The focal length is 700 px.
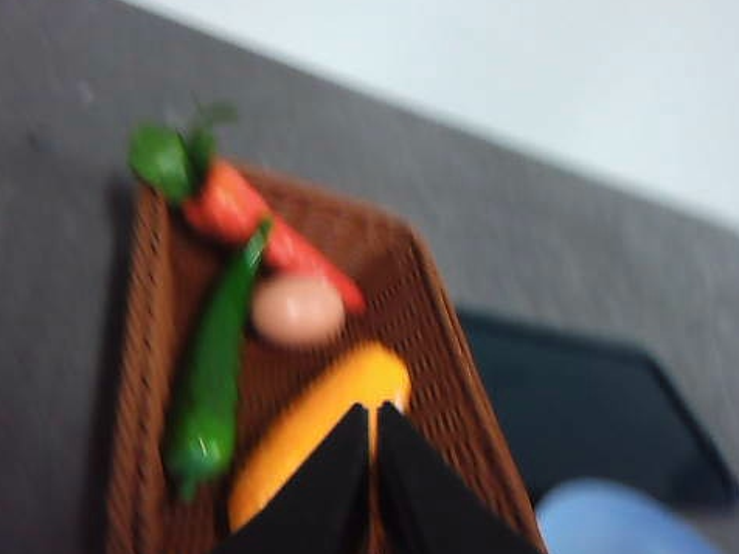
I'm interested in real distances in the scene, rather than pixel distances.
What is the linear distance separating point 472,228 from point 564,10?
31.4 cm

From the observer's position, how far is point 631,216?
0.948 metres

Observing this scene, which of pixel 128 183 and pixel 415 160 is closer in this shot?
pixel 128 183

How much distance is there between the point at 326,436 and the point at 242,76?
63.6 centimetres

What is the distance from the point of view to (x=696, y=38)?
0.872 metres

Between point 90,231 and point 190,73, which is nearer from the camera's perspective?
point 90,231

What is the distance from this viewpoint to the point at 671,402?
2.056ft

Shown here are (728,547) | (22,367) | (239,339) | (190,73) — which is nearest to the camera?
(22,367)

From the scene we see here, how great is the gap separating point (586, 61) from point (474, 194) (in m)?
0.265

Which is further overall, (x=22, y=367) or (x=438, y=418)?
(x=438, y=418)

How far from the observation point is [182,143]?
40.2cm

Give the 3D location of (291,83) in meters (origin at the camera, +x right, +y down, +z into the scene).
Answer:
(-0.082, -0.204, 0.736)

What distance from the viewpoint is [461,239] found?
66.4 centimetres

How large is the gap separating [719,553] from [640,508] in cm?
9.3

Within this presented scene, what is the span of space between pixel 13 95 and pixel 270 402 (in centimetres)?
29.5

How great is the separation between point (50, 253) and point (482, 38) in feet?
1.896

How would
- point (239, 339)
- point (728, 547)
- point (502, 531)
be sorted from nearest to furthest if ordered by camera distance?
point (502, 531), point (239, 339), point (728, 547)

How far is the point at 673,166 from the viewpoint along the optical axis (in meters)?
1.032

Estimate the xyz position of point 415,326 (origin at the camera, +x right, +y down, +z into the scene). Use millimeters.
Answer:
(29, 32, 450)

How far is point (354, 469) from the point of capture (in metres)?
0.098

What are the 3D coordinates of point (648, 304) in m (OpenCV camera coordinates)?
(0.300, 0.030, 0.760)

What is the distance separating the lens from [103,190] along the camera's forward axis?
0.469 meters

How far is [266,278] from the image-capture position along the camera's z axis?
1.438ft
